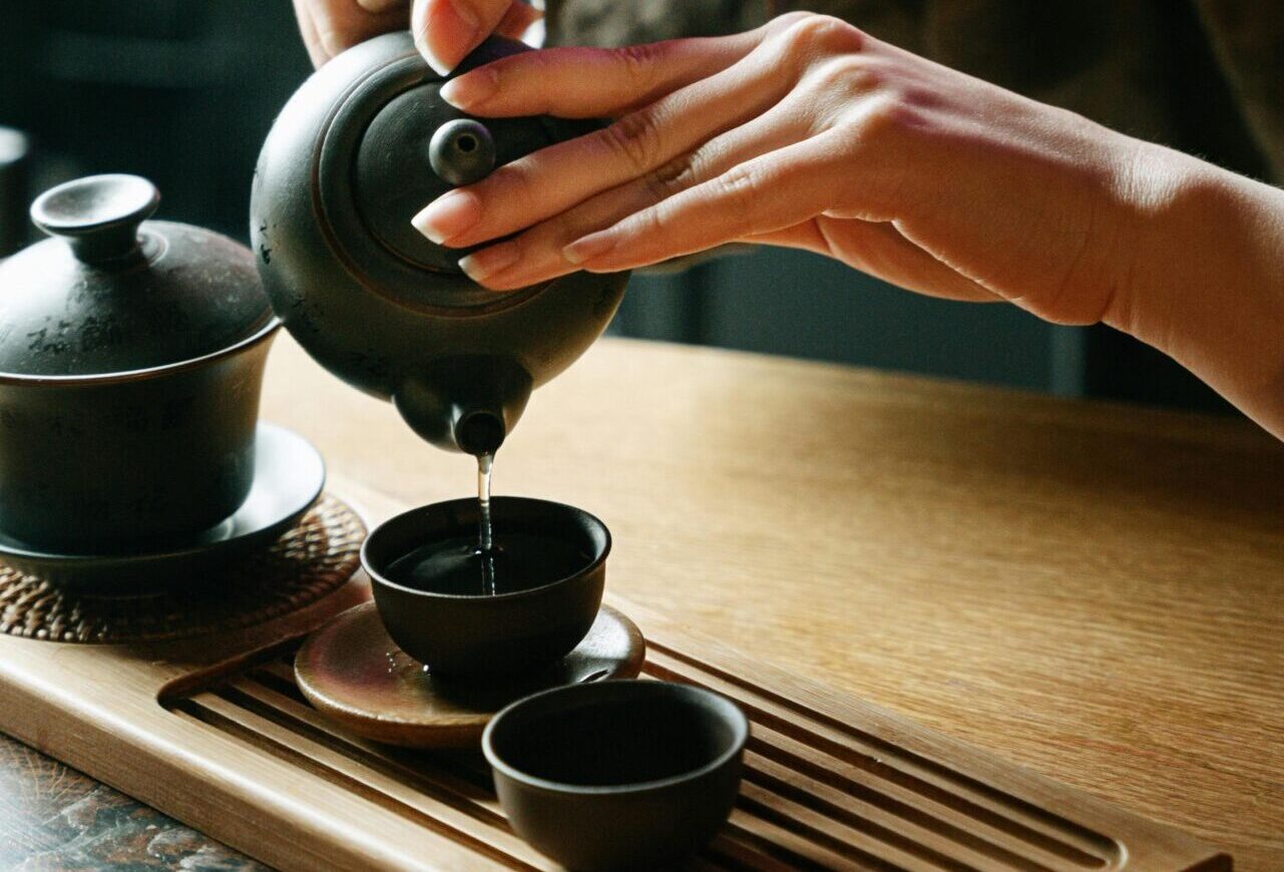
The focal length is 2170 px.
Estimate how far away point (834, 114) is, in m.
0.605
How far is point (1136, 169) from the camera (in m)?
0.618
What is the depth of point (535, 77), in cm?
58.1
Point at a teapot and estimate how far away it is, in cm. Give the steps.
Pixel: (389, 264)
Opposite edges: (320, 71), (501, 441)
Size in pixels = sqrt((501 - 320)**2 + (441 - 71)**2) = 412 px
True size ~ 11.0 cm
Distance from the camera = focal length * true size / size in pixels = 2170 * 11.0 / 412 = 57.9 cm
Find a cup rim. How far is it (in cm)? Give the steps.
Pixel: (617, 686)
Opposite edges: (482, 750), (746, 727)
Size in pixels = sqrt((746 - 482)**2 + (750 - 727)**2) = 265 px
True size ~ 6.2 cm
Distance from the camera = focal length * true size / size in pixels = 2170 * 6.2 / 265 = 50.8 cm
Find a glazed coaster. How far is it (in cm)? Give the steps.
Pixel: (428, 700)
Opposite edges: (300, 688), (640, 667)
Size in pixels = sqrt((640 - 300)**2 + (688 - 667)**2) = 341 px
True size ~ 9.1 cm
Distance from the camera = focal length * true size / size in pixels = 2170 * 9.1 / 341 = 57.9 cm
